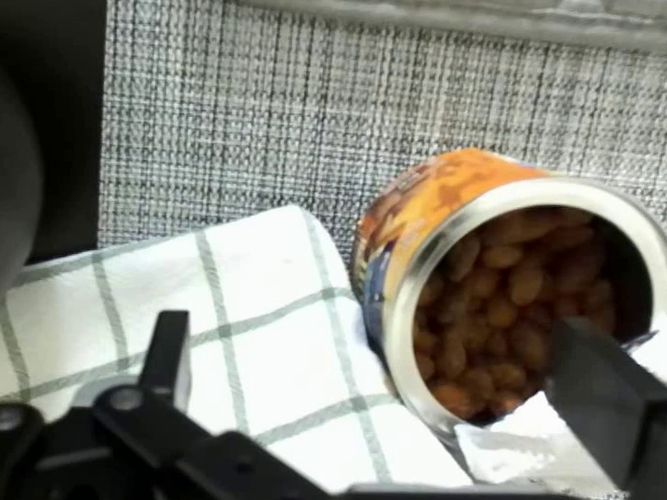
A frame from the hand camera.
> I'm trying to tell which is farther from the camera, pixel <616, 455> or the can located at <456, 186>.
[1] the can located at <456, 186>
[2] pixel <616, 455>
1
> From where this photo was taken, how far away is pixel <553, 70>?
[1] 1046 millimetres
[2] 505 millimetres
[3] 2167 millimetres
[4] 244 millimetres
4
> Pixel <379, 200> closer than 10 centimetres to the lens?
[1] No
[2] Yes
1
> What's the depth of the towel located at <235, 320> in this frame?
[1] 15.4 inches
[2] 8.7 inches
2
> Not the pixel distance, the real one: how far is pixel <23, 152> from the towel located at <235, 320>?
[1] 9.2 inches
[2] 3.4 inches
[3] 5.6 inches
2
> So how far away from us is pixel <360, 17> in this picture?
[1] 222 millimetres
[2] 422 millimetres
1
